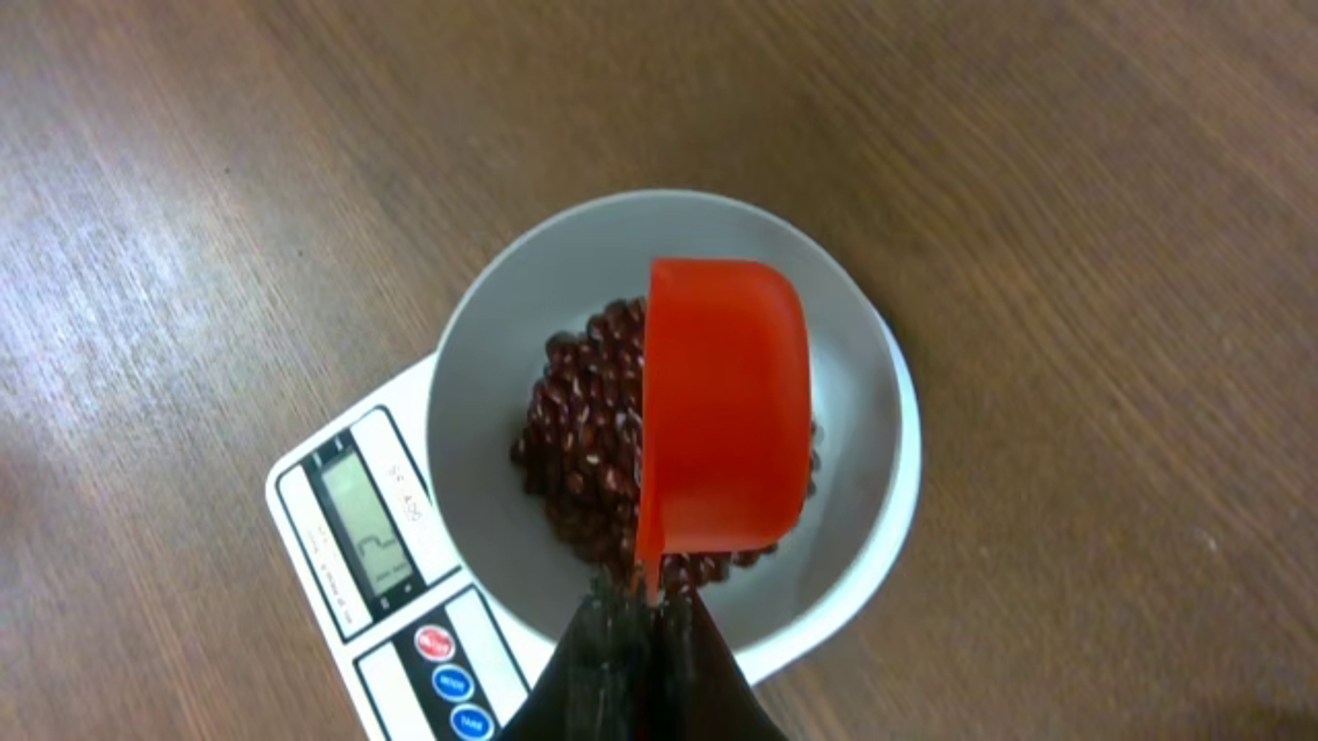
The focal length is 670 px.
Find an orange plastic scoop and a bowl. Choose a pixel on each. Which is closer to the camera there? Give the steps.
Orange plastic scoop: at (725, 422), depth ≈ 11.0 cm
Bowl: at (573, 266), depth ≈ 19.6 cm
Depths: 11.0 < 19.6
Answer: orange plastic scoop
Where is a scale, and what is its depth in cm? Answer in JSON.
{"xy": [441, 661], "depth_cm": 22.6}
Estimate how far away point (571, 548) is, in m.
0.199
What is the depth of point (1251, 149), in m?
0.248
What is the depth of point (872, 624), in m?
0.229
